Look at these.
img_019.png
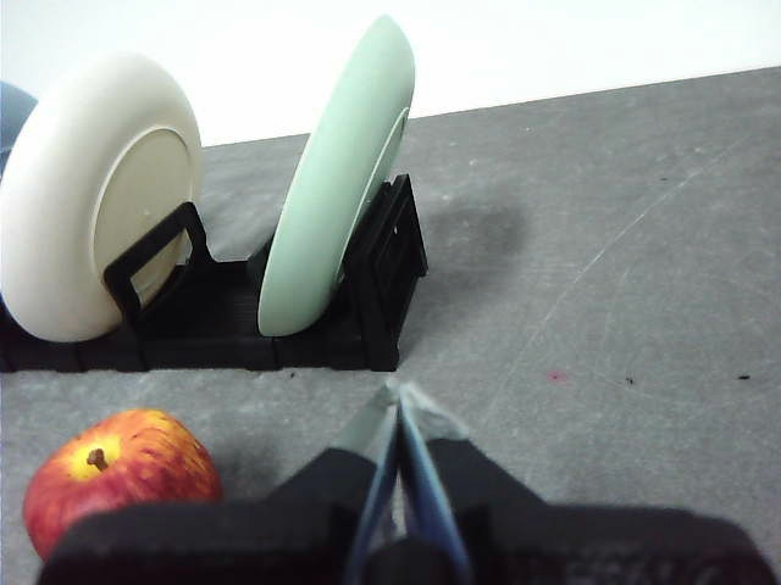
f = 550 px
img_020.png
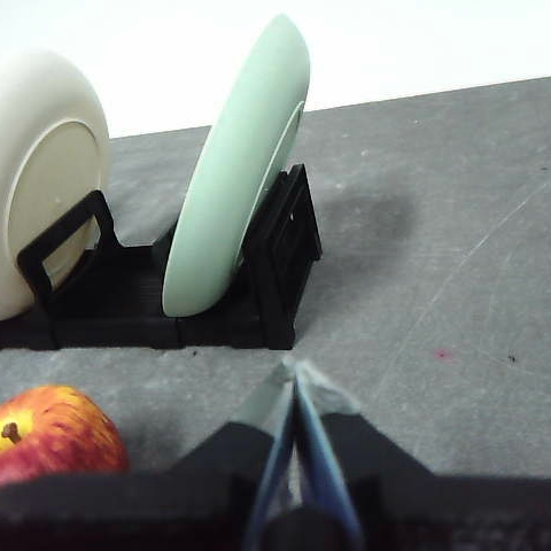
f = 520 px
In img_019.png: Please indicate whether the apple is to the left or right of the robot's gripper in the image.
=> left
